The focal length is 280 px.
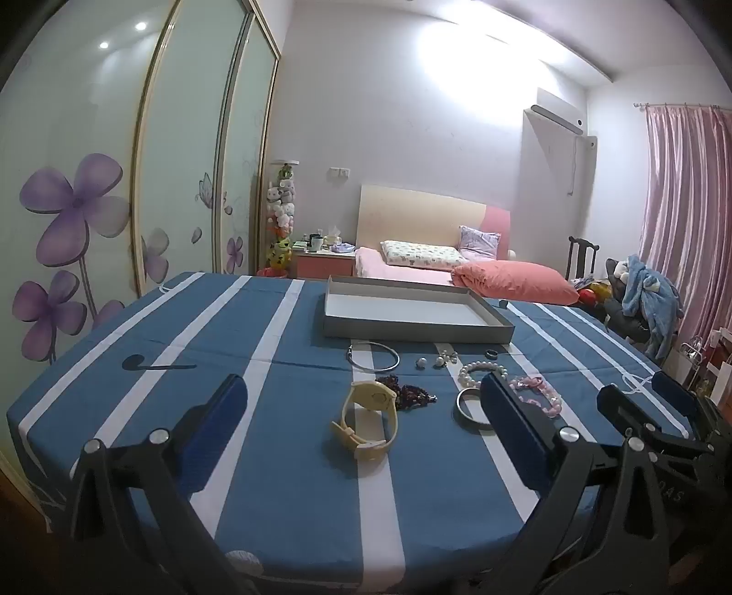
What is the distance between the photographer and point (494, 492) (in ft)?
0.601

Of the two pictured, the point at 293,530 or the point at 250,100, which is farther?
the point at 250,100

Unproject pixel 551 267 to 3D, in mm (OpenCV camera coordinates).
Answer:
(2155, -360, 2710)

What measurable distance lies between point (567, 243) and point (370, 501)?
3506 millimetres

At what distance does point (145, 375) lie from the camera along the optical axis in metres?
0.257

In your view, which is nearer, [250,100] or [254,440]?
[254,440]

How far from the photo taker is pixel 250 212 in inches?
81.98

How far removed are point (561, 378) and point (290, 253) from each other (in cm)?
217.5

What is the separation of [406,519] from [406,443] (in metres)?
0.083

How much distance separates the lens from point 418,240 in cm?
243.0

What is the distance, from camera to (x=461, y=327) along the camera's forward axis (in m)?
0.428

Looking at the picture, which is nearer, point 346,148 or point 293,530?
point 293,530

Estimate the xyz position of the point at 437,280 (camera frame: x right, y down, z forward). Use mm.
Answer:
(482, -123, 1836)

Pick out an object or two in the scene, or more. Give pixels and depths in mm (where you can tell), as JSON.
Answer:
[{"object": "grey cuff", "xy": [468, 409], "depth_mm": 291}, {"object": "grey shallow tray", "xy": [416, 329], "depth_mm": 421}, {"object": "thin silver bangle", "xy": [373, 356]}, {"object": "cream watch", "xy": [368, 414], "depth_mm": 275}]

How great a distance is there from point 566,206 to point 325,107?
2769mm

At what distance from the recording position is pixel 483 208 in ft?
7.832

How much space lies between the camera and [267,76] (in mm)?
1706

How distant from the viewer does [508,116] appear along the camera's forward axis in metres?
2.131
